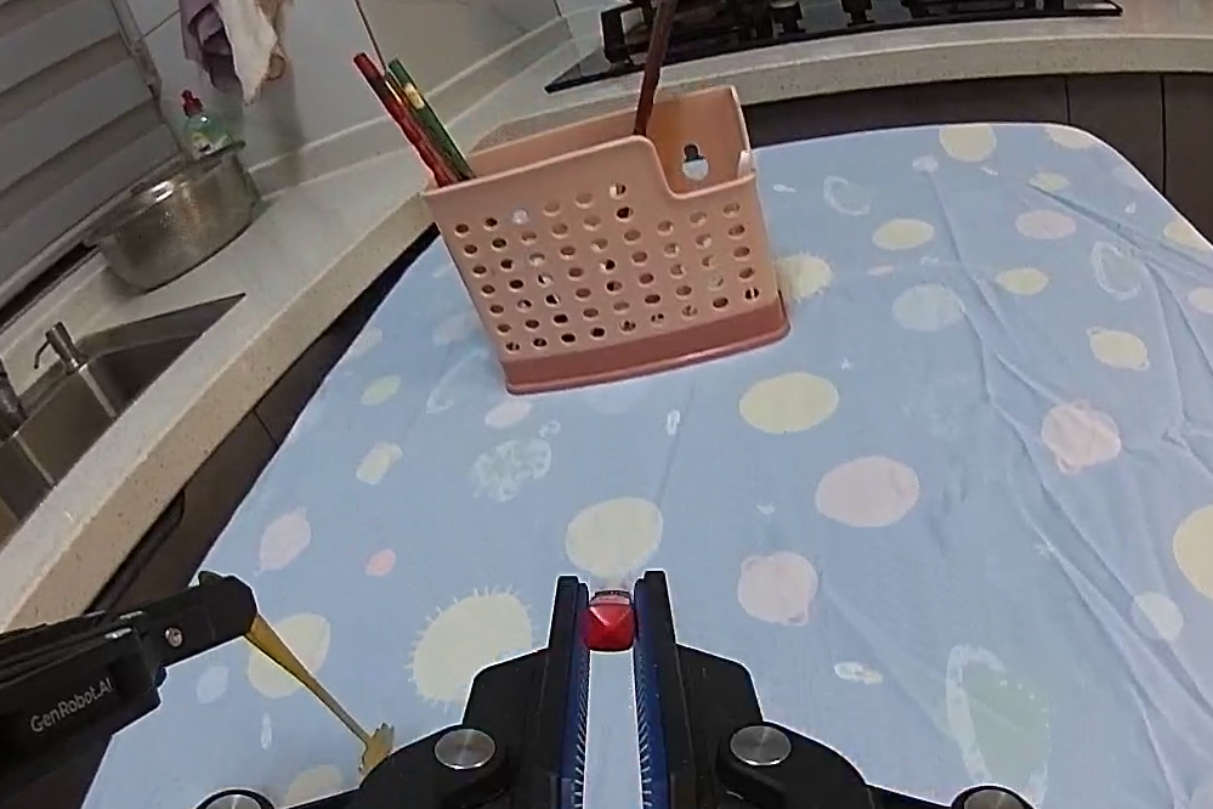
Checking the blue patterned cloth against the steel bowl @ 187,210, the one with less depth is the blue patterned cloth.
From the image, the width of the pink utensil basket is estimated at 17.7 cm.
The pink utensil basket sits 41.6 cm from the camera.
